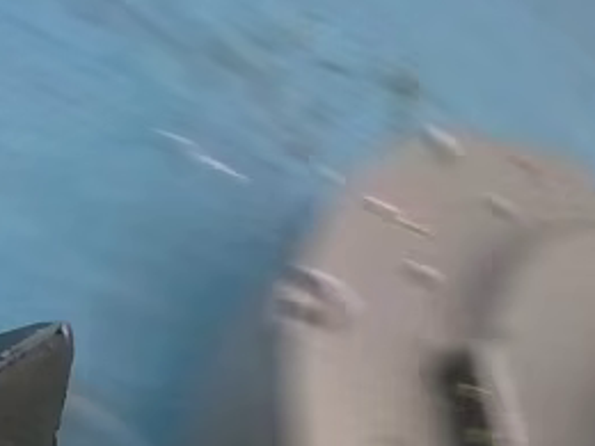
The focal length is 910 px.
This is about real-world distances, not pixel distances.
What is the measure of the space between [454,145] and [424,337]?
0.035 meters

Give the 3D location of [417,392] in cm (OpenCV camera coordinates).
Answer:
(1.3, 1.8, 9.2)

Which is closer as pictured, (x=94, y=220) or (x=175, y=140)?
(x=94, y=220)

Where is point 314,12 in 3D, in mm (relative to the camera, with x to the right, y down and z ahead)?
(4, -50, 218)

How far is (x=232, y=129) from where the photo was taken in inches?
7.00

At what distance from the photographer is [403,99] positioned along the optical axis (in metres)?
0.216

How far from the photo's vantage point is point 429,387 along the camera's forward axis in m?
0.093

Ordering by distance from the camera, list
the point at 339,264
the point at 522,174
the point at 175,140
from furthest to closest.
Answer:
1. the point at 175,140
2. the point at 522,174
3. the point at 339,264

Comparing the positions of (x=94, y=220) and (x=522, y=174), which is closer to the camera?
(x=522, y=174)

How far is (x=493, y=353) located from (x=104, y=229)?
0.075 metres

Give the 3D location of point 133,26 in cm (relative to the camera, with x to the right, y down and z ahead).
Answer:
(-3.3, -3.9, 18.0)

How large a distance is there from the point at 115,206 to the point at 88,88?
1.05 inches

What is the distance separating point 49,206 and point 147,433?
4.1 cm

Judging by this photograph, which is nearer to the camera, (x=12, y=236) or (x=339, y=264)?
(x=339, y=264)

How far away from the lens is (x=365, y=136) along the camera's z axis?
0.654 ft

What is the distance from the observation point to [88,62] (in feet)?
0.549

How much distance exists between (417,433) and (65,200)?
0.079 m

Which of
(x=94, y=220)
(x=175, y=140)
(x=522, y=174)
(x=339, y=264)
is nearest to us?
(x=339, y=264)

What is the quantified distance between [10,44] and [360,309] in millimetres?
95

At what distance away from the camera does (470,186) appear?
0.117 meters

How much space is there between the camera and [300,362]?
0.089 m

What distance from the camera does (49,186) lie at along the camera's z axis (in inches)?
5.74

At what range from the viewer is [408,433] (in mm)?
89
